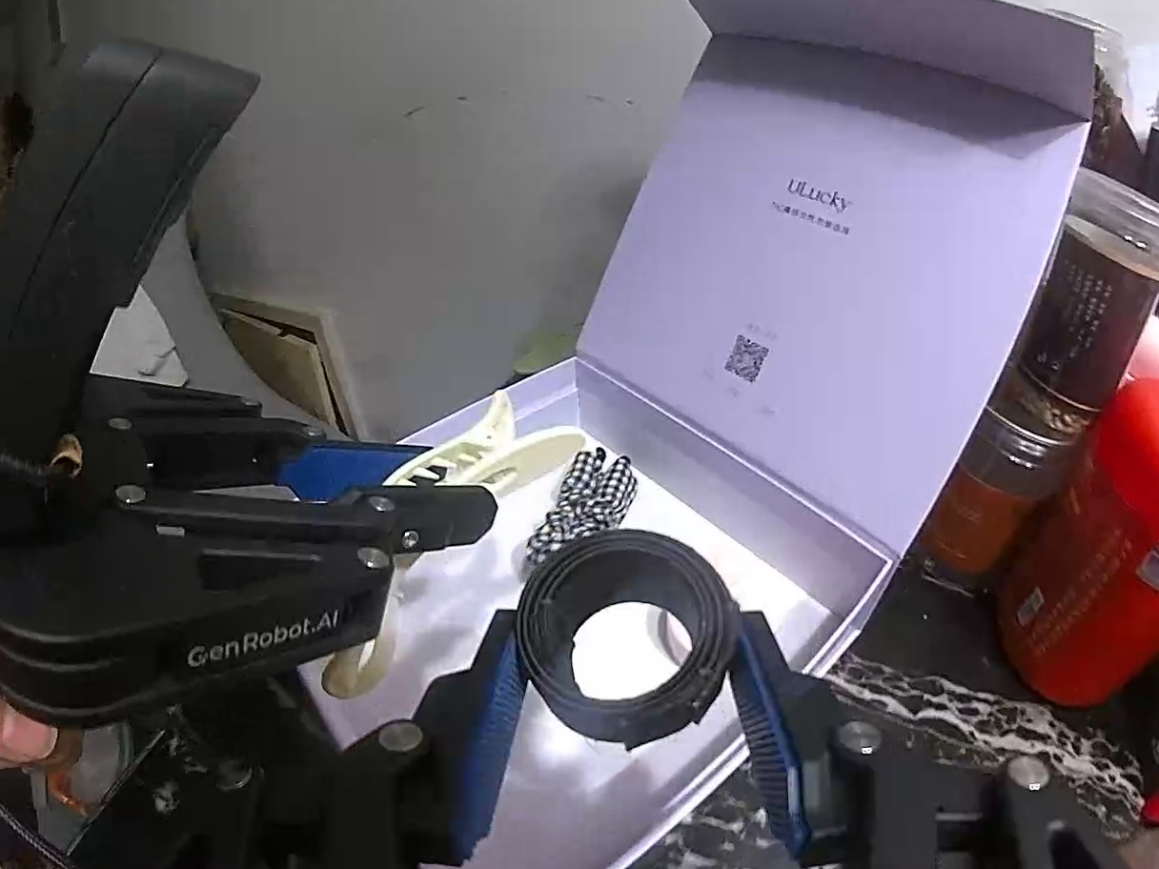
How wide is the coiled black belt, for grasping purposes, in inches? Digits only.
=> 1.6
Estimate depth: the box at x=820, y=283. (Unit: inches) Digits only.
=> 9.9
What's the depth to the coiled black belt, in inches? Digits only.
=> 4.8
